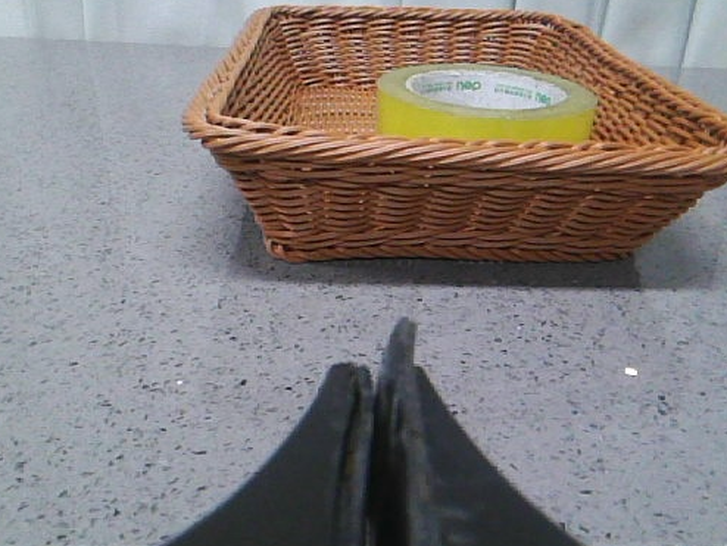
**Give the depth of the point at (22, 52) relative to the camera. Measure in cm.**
68.3

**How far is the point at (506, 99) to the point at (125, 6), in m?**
0.482

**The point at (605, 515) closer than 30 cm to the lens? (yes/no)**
Yes

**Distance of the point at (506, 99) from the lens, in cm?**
39.7

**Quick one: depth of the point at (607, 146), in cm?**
27.9

